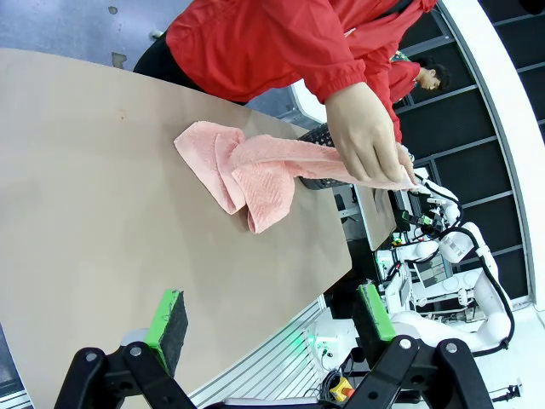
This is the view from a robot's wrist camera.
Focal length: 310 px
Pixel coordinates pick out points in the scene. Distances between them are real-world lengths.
Operator: Between pixel (112, 250) and pixel (247, 274), how far is it?
Robot: About 12.7 inches.
Operator: depth from camera for pixel (527, 134)
Robot: About 132.0 inches.
Operator: What's the camera depth reading for pixel (498, 383)?
Robot: About 96.7 inches.
Operator: Next, the distance between pixel (527, 134) and pixel (409, 139).
Robot: About 78.0 inches.
Operator: How much distance separates the camera from pixel (136, 115)?
Robot: About 20.2 inches.
Operator: camera to pixel (409, 139) distance pls
Robot: About 177.9 inches.
